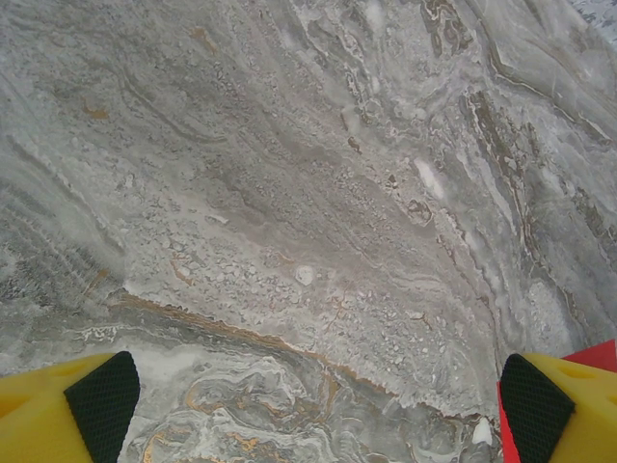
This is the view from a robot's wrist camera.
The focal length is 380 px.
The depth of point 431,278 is 25 centimeters.
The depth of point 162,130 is 17 centimeters.
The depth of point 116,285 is 15 centimeters.
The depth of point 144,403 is 16 centimeters.
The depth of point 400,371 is 23 centimeters.
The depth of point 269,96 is 20 centimeters.
